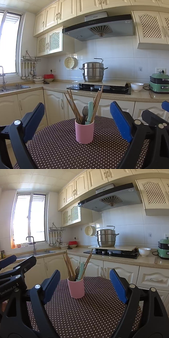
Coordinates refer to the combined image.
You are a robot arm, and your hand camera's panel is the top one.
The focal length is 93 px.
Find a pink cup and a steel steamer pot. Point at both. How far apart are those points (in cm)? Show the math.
Pink cup: pixel (84, 132), depth ~ 32.8 cm
Steel steamer pot: pixel (92, 72), depth ~ 111.0 cm
Gap across the image ~ 33.3 cm
Depth gap = 111.0 - 32.8 = 78.2 cm
Distance = sqrt(gap across the image**2 + depth gap**2) = sqrt(33.3**2 + 78.2**2) = 85.0 cm
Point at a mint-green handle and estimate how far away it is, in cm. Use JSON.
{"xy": [90, 111], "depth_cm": 38.4}
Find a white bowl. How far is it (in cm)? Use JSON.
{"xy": [137, 86], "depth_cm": 79.7}
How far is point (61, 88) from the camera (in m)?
1.16
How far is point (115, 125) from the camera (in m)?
0.45
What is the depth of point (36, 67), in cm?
182.0
